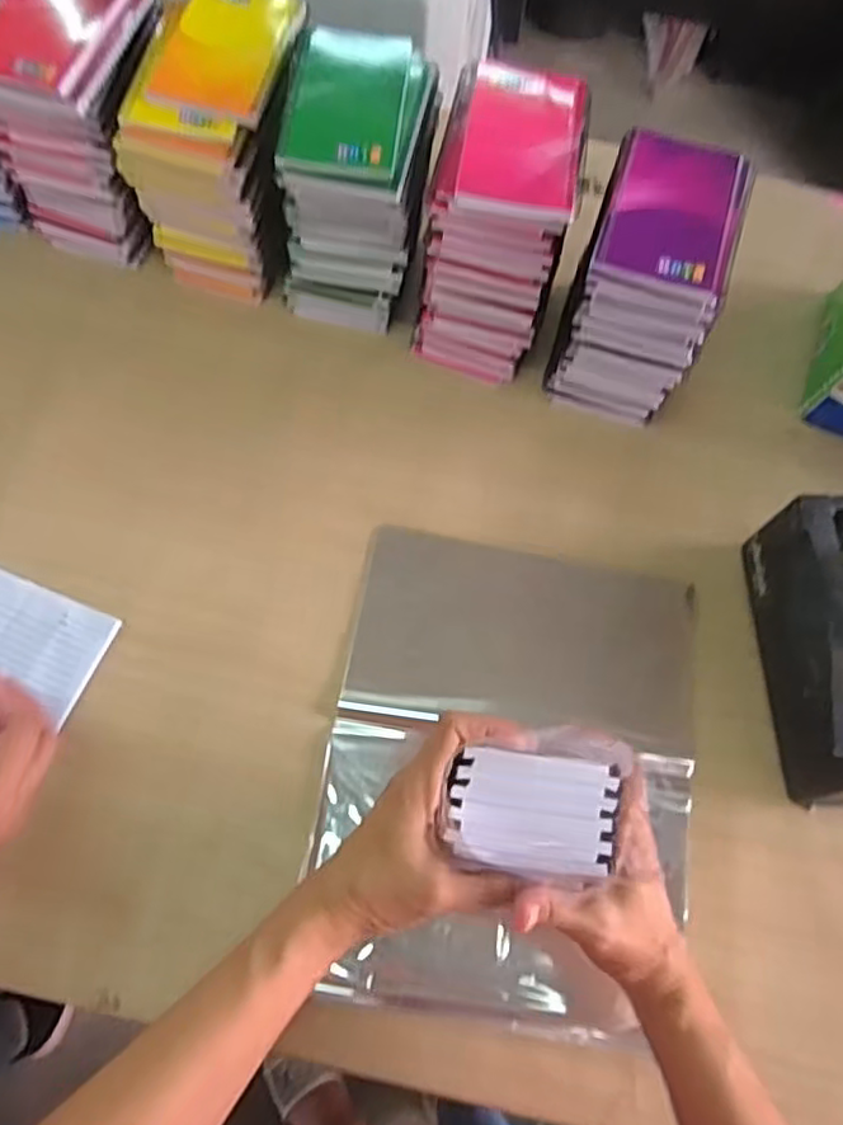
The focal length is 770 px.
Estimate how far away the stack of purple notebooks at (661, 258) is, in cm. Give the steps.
Edges: (697, 143), (606, 415)
True size: about 22.0 cm
Size in the image = sqrt((697 - 606)^2 + (415 - 143)^2) = 287 px
Depth = focal length * true size / size in the image = 770 * 22.0 / 287 = 59.0 cm
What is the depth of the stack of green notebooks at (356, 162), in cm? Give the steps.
Edges: (374, 34), (325, 324)
True size: about 23.2 cm
Size in the image = sqrt((374 - 325)^2 + (324 - 34)^2) = 294 px
Depth = focal length * true size / size in the image = 770 * 23.2 / 294 = 60.8 cm
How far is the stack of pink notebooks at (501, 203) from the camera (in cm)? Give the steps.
Edges: (540, 71), (458, 372)
True size: about 24.5 cm
Size in the image = sqrt((540 - 458)^2 + (372 - 71)^2) = 312 px
Depth = focal length * true size / size in the image = 770 * 24.5 / 312 = 60.5 cm
